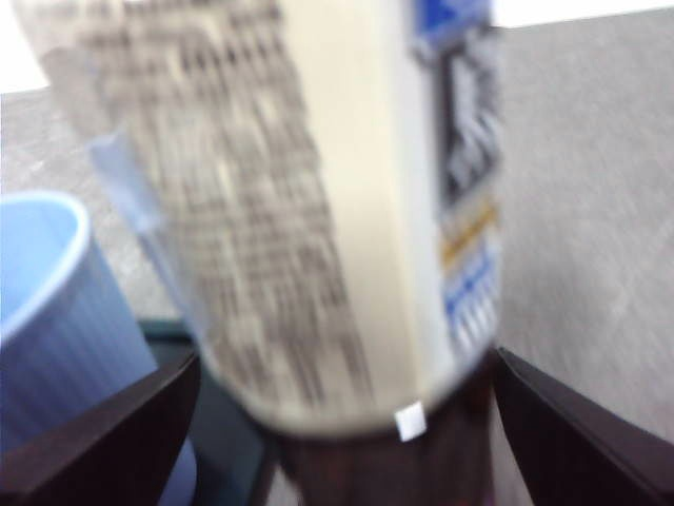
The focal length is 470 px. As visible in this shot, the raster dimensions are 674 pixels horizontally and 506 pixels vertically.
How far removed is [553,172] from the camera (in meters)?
0.300

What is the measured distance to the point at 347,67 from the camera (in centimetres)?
5.1

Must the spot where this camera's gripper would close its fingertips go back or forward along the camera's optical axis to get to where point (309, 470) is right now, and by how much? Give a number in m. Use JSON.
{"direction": "back", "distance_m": 0.028}

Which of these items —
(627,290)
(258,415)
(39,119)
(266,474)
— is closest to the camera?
(258,415)

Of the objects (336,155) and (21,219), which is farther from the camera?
(21,219)

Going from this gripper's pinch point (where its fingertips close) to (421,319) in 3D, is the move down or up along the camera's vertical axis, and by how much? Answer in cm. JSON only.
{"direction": "up", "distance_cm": 1.9}

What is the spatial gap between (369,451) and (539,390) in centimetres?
3.7

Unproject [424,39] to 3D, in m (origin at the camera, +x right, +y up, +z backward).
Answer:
(0.009, 0.024, -0.055)

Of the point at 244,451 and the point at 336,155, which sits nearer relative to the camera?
the point at 336,155

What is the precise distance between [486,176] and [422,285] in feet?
0.064

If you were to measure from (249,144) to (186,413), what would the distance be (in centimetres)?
8.2

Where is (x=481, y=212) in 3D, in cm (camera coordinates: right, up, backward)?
(2.2, 0.6, -7.6)

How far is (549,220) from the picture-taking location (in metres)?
0.265

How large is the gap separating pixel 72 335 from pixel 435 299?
0.082m

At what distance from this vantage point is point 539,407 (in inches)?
3.78

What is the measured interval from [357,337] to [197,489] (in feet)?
0.453

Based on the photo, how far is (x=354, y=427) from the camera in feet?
0.274

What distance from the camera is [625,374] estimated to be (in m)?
0.187

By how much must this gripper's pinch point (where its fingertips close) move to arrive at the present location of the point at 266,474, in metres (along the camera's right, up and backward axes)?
(-0.030, -0.053, -0.053)

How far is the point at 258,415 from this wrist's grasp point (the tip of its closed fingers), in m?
0.042

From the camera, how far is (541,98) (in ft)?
1.255

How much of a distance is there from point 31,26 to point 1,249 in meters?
0.129

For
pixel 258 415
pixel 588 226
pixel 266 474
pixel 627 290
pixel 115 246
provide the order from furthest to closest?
pixel 115 246, pixel 588 226, pixel 627 290, pixel 266 474, pixel 258 415

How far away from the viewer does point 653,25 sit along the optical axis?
456 millimetres

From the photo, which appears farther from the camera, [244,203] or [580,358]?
[580,358]

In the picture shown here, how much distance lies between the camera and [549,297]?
0.731 feet

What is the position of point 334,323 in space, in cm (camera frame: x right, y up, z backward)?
(-0.2, -1.1, -7.0)
